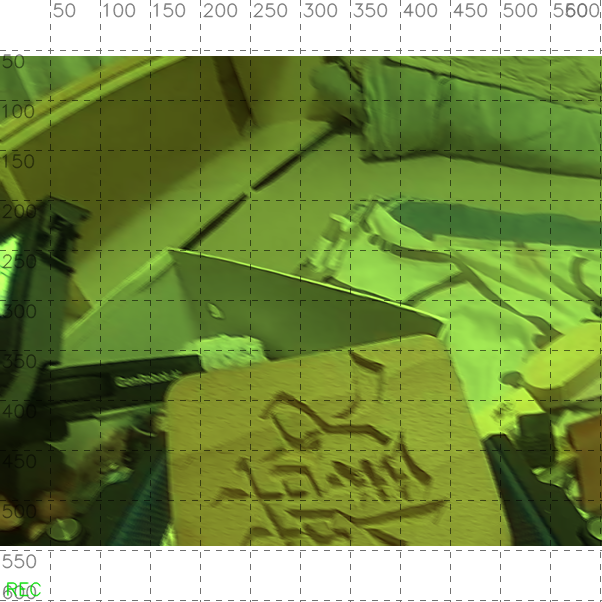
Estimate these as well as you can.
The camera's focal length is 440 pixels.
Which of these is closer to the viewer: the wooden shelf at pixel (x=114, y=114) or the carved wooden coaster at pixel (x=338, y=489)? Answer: the carved wooden coaster
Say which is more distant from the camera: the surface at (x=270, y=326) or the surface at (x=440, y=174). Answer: the surface at (x=440, y=174)
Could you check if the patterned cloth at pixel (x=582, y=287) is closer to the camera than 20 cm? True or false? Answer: false
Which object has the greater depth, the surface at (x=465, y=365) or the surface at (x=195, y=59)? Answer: the surface at (x=195, y=59)
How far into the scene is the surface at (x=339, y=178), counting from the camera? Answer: 73.7 cm
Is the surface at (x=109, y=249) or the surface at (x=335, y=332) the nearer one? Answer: the surface at (x=335, y=332)
